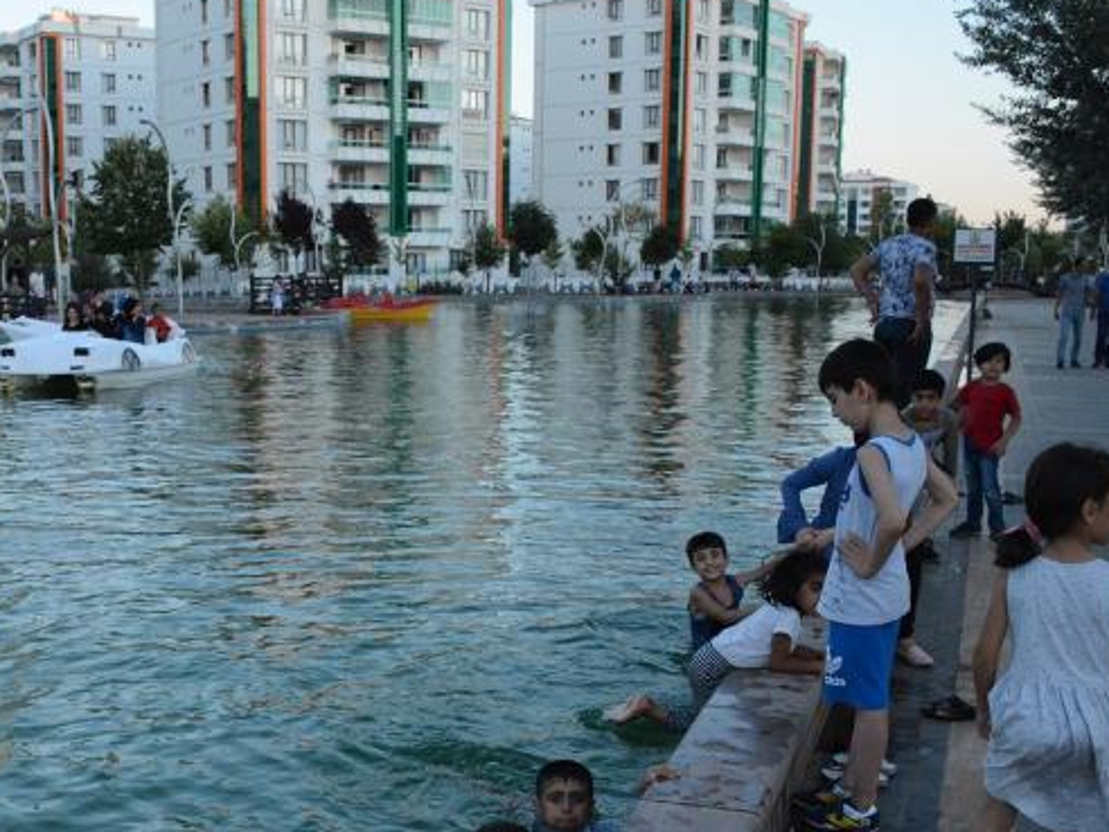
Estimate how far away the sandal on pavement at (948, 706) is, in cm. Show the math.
Opposite edges: (921, 709), (976, 709)
Real size ≈ 24.8 cm
Size in pixels = 976 − 921 = 55 px
Focal length ≈ 1590 px
Distance = focal length × real size / size in pixels = 1590 × 24.8 / 55 = 716.9 cm
